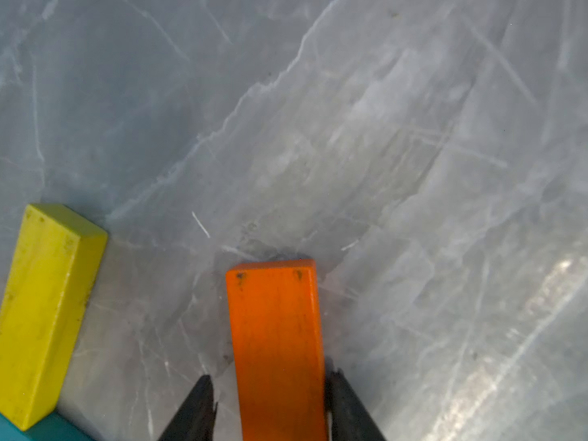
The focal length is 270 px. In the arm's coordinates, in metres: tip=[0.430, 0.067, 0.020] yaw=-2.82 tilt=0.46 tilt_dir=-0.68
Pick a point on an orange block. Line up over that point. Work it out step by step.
Orange block: at (276, 355)
Spot straight below the gripper: (273, 391)
Offset right in the image ≈ 0.002 m
Offset up in the image ≈ 0.016 m
Image right, in the arm's axes = (cos(yaw), sin(yaw)) = (cos(-2.82), sin(-2.82)) = (-0.949, -0.316)
Image up, in the arm's axes = (-sin(yaw), cos(yaw)) = (0.316, -0.949)
Move = offset right × image right + offset up × image up = 0.002 × (-0.949, -0.316) + 0.016 × (0.316, -0.949) = (0.003, -0.016) m
New position = tip + move = (0.430, 0.067) + (0.003, -0.016) = (0.433, 0.051) m
Length of the move = √(0.003² + (-0.016)²) = 0.016 m
Lined up to begin with (within 0.02 m)? 0.016 < 0.02, so yes
